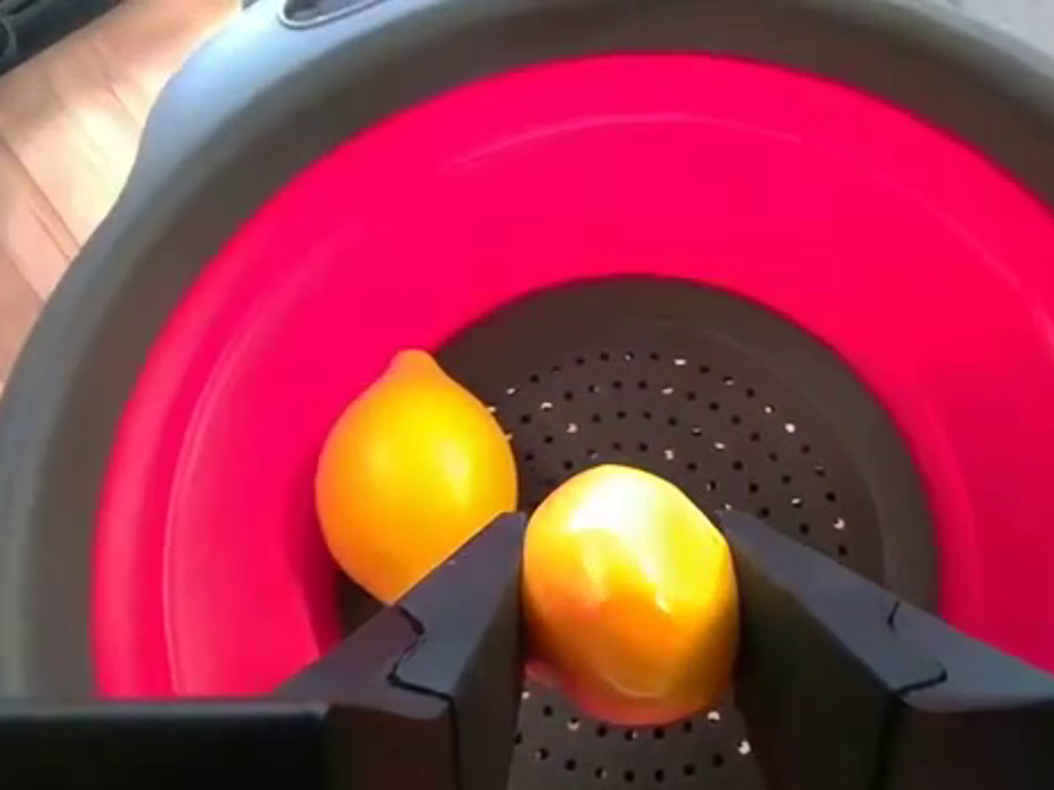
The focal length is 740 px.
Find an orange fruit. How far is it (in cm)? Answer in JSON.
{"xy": [417, 467], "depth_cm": 14.8}
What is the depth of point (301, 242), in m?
0.147
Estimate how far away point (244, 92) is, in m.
0.132
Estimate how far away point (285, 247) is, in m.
0.145
